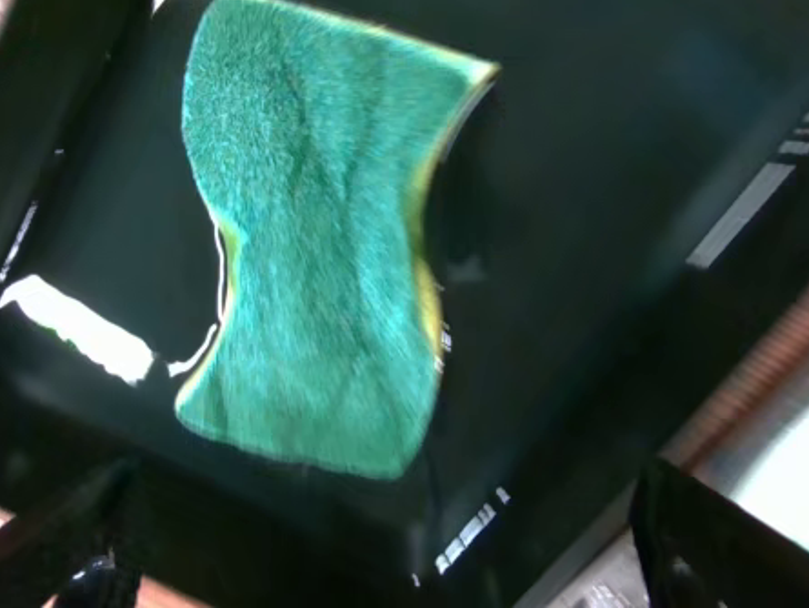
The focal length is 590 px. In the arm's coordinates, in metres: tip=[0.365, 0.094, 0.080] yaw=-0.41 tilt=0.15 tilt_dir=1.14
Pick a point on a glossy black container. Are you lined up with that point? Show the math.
Glossy black container: pixel (689, 60)
Going straight down, the gripper lands at: (386, 342)
Gap right in the image ≈ 0.083 m
Gap up in the image ≈ 0.071 m
Image right, in the arm's axes = (cos(yaw), sin(yaw)) = (cos(-0.41), sin(-0.41)) = (0.917, -0.399)
Image up, in the arm's axes = (-sin(yaw), cos(yaw)) = (0.399, 0.917)
Move = gap right × image right + gap up × image up = 0.083 × (0.917, -0.399) + 0.071 × (0.399, 0.917) = (0.104, 0.032) m
Goal = tip + move = (0.365, 0.094) + (0.104, 0.032) = (0.469, 0.126) m
Distance to move = √(0.104² + 0.032²) = 0.109 m
Lined up (within 0.02 m)? 0.109 ≥ 0.02, so no
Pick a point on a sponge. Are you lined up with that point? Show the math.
Sponge: pixel (326, 101)
Going straight down, the gripper lands at: (386, 342)
Gap right in the image ≈ -0.014 m
Gap up in the image ≈ 0.059 m
Image right, in the arm's axes = (cos(yaw), sin(yaw)) = (cos(-0.41), sin(-0.41)) = (0.917, -0.399)
Image up, in the arm's axes = (-sin(yaw), cos(yaw)) = (0.399, 0.917)
Move = gap right × image right + gap up × image up = -0.014 × (0.917, -0.399) + 0.059 × (0.399, 0.917) = (0.011, 0.060) m
Goal = tip + move = (0.365, 0.094) + (0.011, 0.060) = (0.376, 0.154) m
Distance to move = √(0.011² + 0.060²) = 0.061 m
Lined up (within 0.02 m)? 0.061 ≥ 0.02, so no
